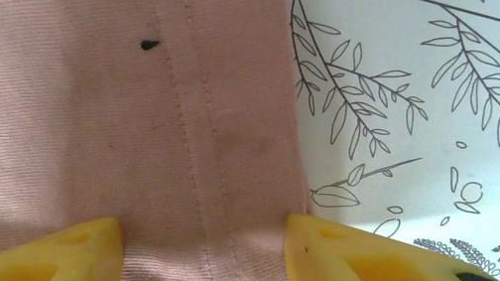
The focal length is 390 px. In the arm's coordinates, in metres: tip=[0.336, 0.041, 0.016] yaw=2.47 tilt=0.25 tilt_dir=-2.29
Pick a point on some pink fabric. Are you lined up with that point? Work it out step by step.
Pink fabric: pixel (32, 121)
Where the gripper would land: (204, 233)
Error right in the image ≈ -0.039 m
Error up in the image ≈ 0.029 m
Image right, in the arm's axes = (cos(yaw), sin(yaw)) = (cos(2.47), sin(2.47)) = (-0.783, 0.622)
Image up, in the arm's axes = (-sin(yaw), cos(yaw)) = (-0.622, -0.783)
Move = error right · image right + error up · image up = -0.039 · (-0.783, 0.622) + 0.029 · (-0.622, -0.783) = (0.012, -0.047) m
Target = tip + move = (0.336, 0.041) + (0.012, -0.047) = (0.348, -0.006) m
Length of the move = √(0.012² + (-0.047)²) = 0.049 m
Lined up (within 0.02 m)? 0.049 ≥ 0.02, so no
